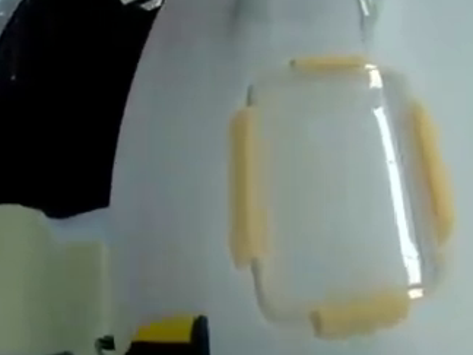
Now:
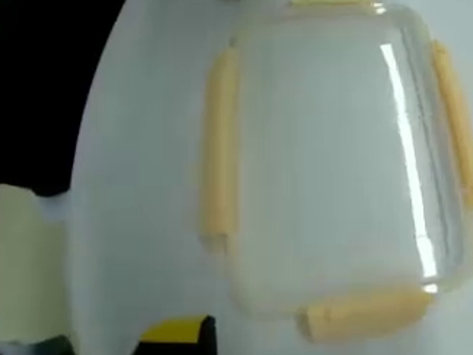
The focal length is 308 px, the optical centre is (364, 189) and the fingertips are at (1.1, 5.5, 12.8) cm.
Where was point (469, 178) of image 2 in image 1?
[440, 211]
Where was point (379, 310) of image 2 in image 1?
[372, 311]
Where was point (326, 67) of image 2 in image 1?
[327, 123]
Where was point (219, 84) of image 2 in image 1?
[242, 139]
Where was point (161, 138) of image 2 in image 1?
[192, 175]
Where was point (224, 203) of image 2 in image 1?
[253, 233]
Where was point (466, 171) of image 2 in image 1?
[438, 205]
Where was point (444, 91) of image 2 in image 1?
[421, 141]
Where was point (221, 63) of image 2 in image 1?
[241, 120]
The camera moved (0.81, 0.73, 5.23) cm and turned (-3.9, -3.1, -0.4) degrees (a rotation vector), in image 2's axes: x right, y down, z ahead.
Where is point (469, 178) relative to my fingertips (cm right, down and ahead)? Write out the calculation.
Same point in image 1: (440, 211)
Lens distortion: small
Corrected for the turn = (440, 211) rotated by (3.9, 3.1, 0.4) degrees = (458, 191)
Disparity in y = 191 - 178 = 13 px
Pixels from centre = 191 - 189 = 2 px
Depth = (focal length * move down - pixels from centre * move ahead) / disparity = (308 * 0.73 - 2 * 5.23) / 13 = (224.84 - 10.46) / 13 = 214.38 / 13 = 16.5 cm
Right of the camera ~ 5.8 cm
Down from the camera ~ -0.6 cm
From the fingertips = (right, down, depth) - fingertips = (5.8, -0.6, 16.5) - (1.1, 5.5, 12.8) = (4.7, -6.1, 3.7) cm
Between the fingers? no
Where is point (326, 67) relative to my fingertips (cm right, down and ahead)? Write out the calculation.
Same point in image 1: (327, 123)
Lens distortion: too large to triangulate
Estimated depth ~ 18.5 cm
Right of the camera ~ -2.5 cm
Down from the camera ~ -7.8 cm
From the fingertips = (right, down, depth) - fingertips = (-2.5, -7.8, 18.5) - (1.1, 5.5, 12.8) = (-3.6, -13.3, 5.7) cm
Between the fingers? no
